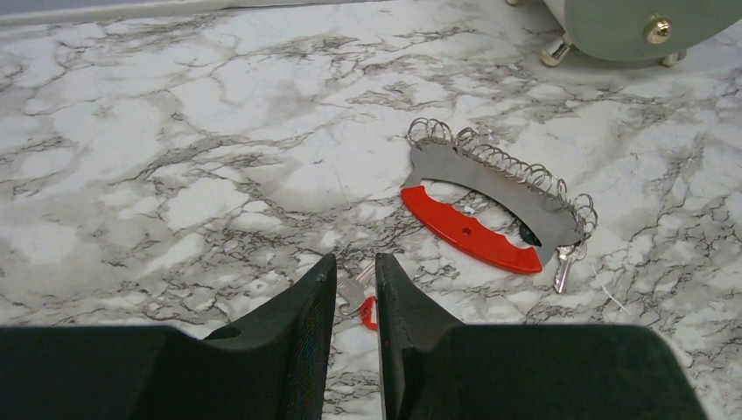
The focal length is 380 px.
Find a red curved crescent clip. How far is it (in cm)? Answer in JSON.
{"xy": [457, 227], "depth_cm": 28.3}
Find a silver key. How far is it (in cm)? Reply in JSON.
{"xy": [573, 253], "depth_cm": 28.6}
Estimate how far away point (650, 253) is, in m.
0.295
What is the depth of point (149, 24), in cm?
38.5
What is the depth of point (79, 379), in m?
0.031
